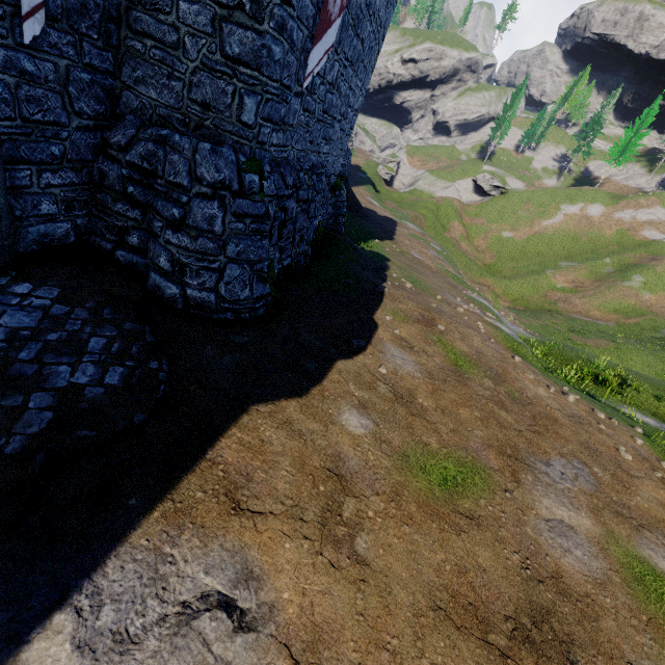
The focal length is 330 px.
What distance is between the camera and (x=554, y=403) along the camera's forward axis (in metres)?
8.71

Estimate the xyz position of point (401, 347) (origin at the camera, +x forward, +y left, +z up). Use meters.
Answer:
(8.21, -1.71, -0.37)

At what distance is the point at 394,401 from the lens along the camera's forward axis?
6336 millimetres

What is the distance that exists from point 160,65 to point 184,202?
2.49 m

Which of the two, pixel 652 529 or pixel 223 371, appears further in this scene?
pixel 652 529

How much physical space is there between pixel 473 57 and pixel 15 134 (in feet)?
329

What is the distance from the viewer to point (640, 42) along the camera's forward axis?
7050 centimetres

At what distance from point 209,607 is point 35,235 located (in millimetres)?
6620

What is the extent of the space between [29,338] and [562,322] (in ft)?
152

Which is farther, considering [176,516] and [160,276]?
[160,276]

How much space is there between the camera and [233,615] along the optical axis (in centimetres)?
286

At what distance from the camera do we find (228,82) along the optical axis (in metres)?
5.76

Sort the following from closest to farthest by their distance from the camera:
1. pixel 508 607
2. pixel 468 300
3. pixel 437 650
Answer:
pixel 437 650
pixel 508 607
pixel 468 300

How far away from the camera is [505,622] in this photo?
12.3 feet

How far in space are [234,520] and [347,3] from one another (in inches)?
413

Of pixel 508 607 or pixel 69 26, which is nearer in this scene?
pixel 508 607

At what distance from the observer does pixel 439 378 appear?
767cm

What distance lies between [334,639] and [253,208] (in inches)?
242

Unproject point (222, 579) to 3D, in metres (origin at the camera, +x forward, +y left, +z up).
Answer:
(3.04, 1.00, -2.26)

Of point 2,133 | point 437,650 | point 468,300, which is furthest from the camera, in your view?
point 468,300

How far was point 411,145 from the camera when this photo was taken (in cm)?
7919

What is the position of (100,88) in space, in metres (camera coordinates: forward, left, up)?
(5.89, 4.11, 4.32)

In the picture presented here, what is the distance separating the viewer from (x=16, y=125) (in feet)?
16.1
